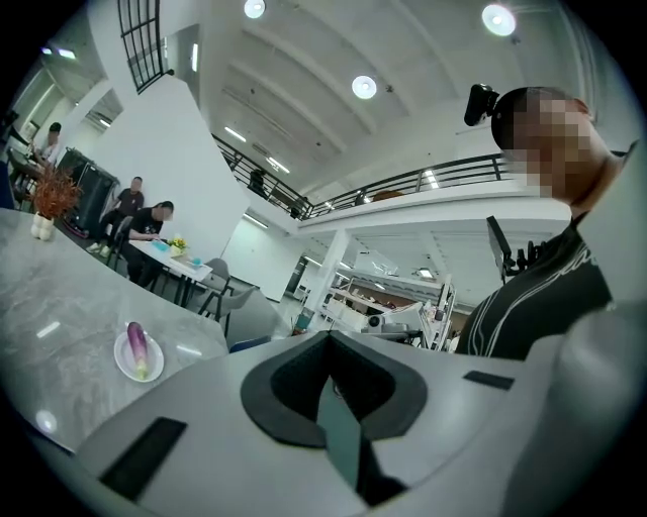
Between the surface at (x=284, y=206) and the surface at (x=267, y=148), what's the distance?

3.78 metres

What distance separates the surface at (x=290, y=167) from the camera?

6.93 metres

How far does the surface at (x=444, y=312) lie from the point of view of this shot?

1.26 metres

Depth reading at the surface at (x=300, y=211)?

5.33 metres

Which of these is closer to the viewer: the surface at (x=284, y=206) or the surface at (x=326, y=259)?

the surface at (x=326, y=259)

The surface at (x=225, y=138) — depth?

5.07 metres

Report the point-to-point distance between the surface at (x=444, y=312) and the surface at (x=326, y=259).

2.30 metres

